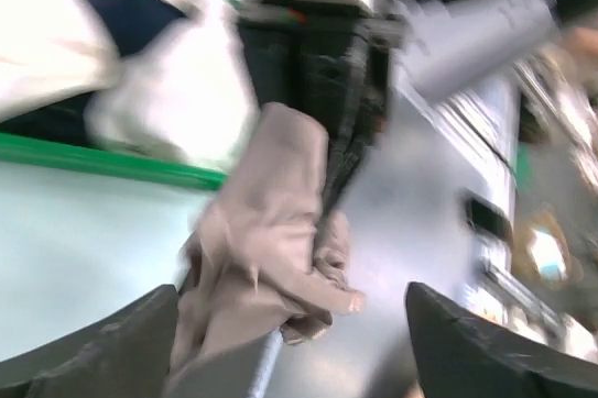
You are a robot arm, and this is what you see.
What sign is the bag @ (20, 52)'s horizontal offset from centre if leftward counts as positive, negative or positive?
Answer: Positive.
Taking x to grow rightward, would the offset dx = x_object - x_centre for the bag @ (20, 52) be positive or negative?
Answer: Negative.
